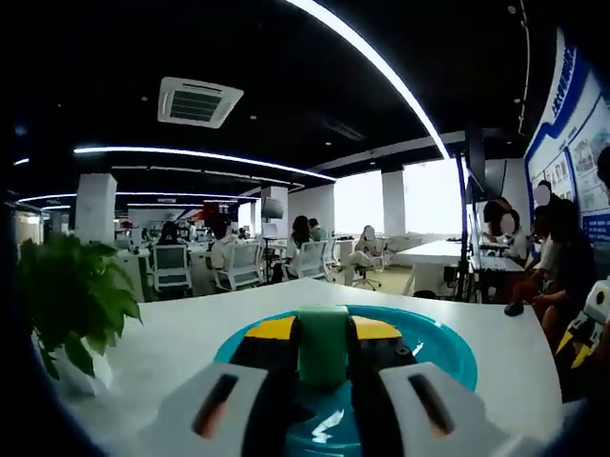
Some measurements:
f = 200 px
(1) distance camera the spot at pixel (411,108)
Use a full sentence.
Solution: Along the camera's viewing axis, the spot at pixel (411,108) is 6.6 feet out.
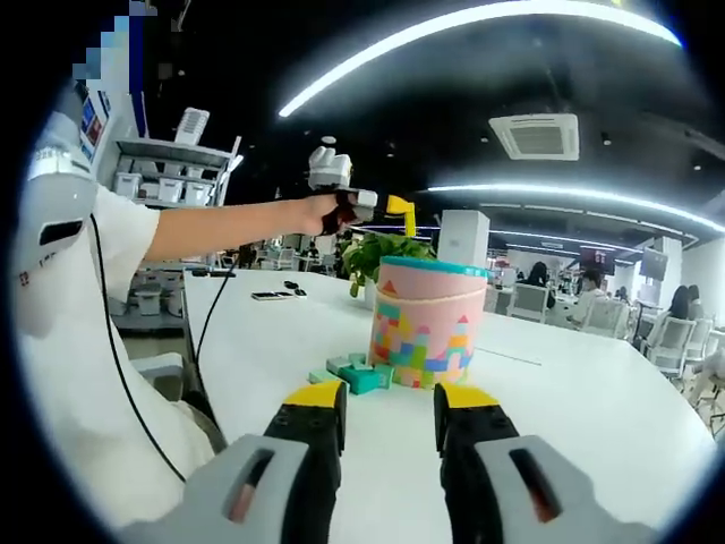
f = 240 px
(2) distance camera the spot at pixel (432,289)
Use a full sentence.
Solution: Along the camera's viewing axis, the spot at pixel (432,289) is 1.1 feet out.
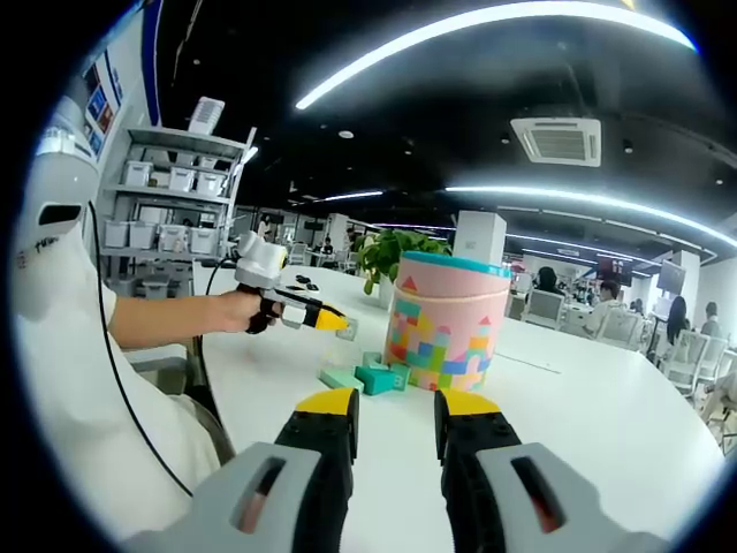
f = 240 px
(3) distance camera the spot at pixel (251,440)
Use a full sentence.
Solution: Along the camera's viewing axis, the spot at pixel (251,440) is 0.5 feet out.
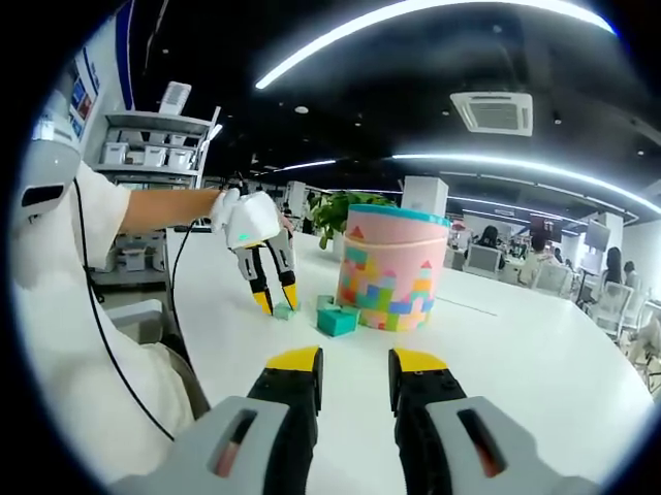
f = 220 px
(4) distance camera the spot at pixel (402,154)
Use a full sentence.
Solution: Along the camera's viewing axis, the spot at pixel (402,154) is 13.8 feet out.
